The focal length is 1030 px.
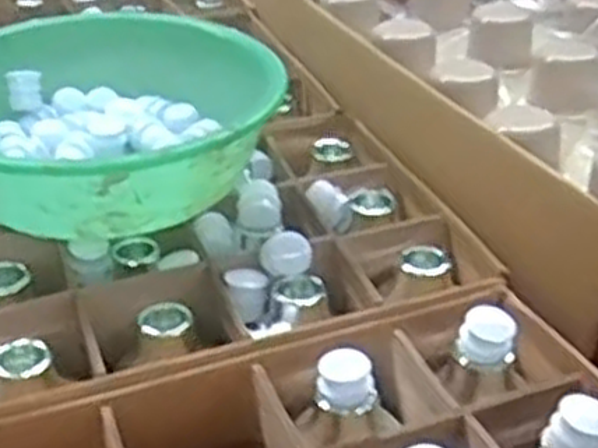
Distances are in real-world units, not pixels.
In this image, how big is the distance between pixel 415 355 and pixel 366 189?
0.31 m

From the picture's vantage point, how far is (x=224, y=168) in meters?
0.91

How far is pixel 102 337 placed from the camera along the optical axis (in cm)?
84.9

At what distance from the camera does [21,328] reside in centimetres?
86.3

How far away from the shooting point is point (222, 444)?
31.07 inches

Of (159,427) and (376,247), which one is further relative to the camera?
(376,247)

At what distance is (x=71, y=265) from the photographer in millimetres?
956

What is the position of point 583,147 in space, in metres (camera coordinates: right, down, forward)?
(0.310, -0.084, 1.118)

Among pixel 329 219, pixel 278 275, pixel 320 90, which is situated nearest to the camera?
pixel 278 275

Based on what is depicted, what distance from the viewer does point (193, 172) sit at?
900 mm

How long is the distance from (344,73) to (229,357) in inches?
19.98

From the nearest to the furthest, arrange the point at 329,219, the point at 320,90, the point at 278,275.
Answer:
the point at 278,275, the point at 329,219, the point at 320,90

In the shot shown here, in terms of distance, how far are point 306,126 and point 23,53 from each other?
0.32m

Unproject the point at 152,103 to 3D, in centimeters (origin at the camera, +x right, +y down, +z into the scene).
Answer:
(-15.7, -12.9, 110.6)

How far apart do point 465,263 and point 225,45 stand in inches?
12.85

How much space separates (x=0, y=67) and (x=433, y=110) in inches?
17.92

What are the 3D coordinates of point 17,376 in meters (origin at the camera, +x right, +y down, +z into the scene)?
(-0.219, 0.118, 0.806)

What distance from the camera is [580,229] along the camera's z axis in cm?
86.7

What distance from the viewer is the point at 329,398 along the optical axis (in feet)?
2.50

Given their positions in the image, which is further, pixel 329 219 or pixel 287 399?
pixel 329 219

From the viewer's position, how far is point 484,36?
4.253ft

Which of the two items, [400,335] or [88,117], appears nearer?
[400,335]

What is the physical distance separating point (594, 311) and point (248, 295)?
0.30 meters
